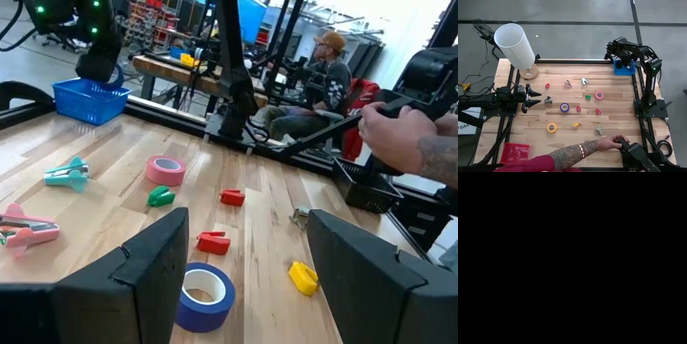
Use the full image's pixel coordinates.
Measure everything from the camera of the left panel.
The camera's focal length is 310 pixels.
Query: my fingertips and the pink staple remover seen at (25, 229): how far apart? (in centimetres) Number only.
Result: 28.8
